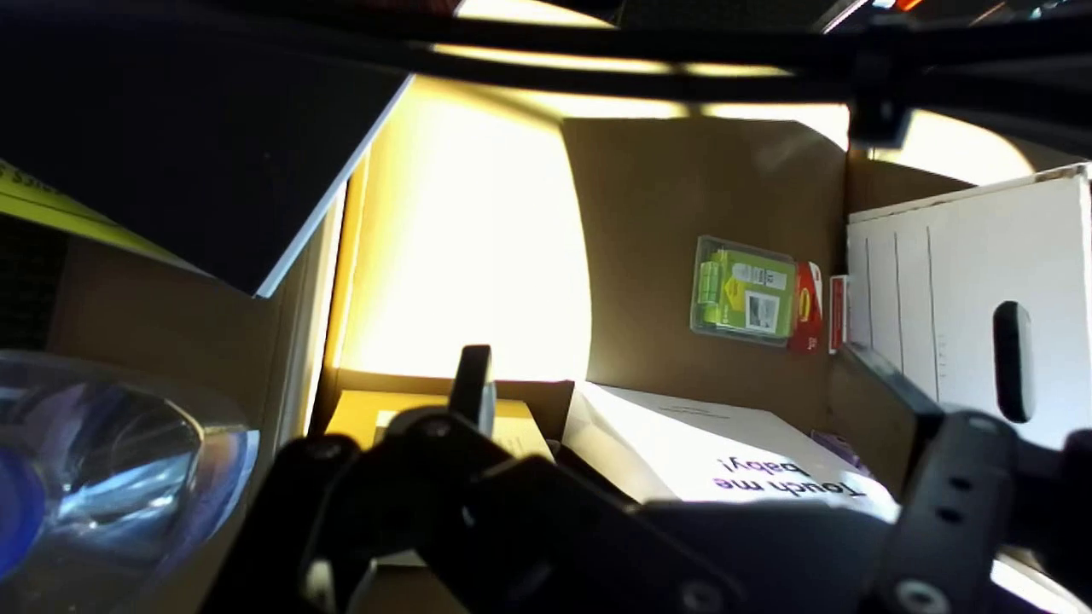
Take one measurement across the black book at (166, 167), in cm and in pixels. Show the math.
True size ≈ 9.0 cm
Edges: (145, 238), (205, 37)
Size in the image = √((205 − 145)² + (238 − 37)²) = 210 px
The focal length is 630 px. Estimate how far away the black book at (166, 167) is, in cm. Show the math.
Distance = focal length × true size / size in the image = 630 × 9.0 / 210 = 27.0 cm
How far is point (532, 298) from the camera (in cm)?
58.0
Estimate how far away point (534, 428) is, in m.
0.507
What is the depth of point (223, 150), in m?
0.261
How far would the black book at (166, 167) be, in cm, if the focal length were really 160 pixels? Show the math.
Distance = focal length × true size / size in the image = 160 × 9.0 / 210 = 6.9 cm
